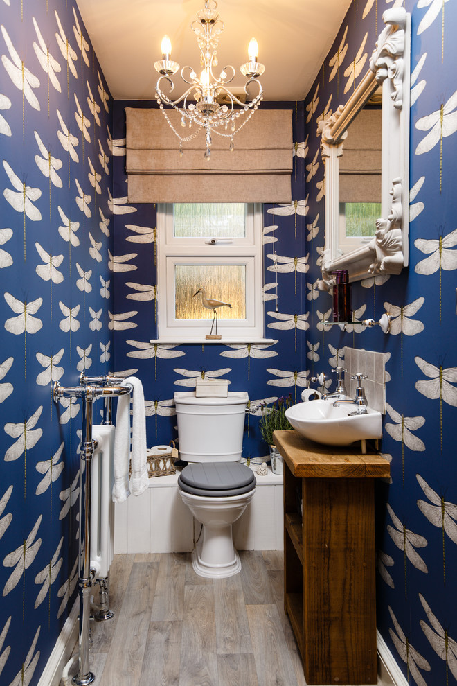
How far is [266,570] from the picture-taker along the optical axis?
224 cm

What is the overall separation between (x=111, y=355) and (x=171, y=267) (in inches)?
25.1

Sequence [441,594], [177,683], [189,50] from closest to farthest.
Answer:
[441,594] → [177,683] → [189,50]

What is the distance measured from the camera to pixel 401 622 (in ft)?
4.61

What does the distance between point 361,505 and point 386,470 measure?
0.48ft

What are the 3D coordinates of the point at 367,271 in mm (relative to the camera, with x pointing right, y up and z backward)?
(511, 264, -1699)

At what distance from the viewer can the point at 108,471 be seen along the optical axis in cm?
176

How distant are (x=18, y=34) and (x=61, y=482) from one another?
1.36 meters

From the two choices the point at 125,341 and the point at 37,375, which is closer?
the point at 37,375

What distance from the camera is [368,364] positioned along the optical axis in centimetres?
171

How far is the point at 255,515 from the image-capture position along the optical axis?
2.46m

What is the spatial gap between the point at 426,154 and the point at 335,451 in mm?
979

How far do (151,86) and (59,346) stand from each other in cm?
176

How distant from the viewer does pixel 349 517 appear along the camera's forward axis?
1.51 meters

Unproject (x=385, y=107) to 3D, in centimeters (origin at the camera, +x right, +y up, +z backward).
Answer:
(51, 76, -149)

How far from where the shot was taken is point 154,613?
6.21 ft

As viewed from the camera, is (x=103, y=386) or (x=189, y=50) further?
(x=189, y=50)

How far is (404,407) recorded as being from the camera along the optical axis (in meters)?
1.40

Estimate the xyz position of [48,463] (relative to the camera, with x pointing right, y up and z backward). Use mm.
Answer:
(-572, -383, -1462)

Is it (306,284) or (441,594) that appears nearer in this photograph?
(441,594)

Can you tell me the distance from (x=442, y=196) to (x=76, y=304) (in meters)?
1.37

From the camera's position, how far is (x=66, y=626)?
165 centimetres

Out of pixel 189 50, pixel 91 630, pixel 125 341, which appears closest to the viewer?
pixel 91 630
